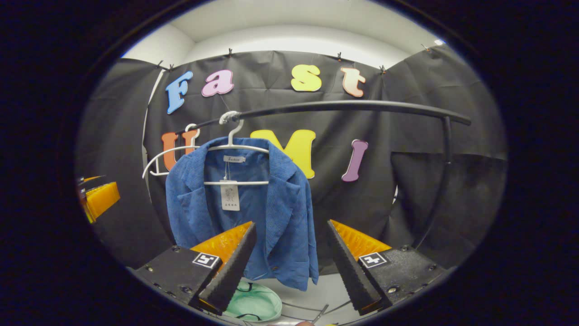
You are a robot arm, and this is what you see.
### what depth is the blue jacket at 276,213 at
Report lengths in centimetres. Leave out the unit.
33.5

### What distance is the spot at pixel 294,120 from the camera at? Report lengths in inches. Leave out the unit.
30.2

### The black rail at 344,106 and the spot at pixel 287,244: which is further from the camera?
spot at pixel 287,244

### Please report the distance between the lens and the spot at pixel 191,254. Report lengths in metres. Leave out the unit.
0.063

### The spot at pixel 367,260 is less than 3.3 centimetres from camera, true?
nope

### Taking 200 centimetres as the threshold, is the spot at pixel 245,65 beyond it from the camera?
nope

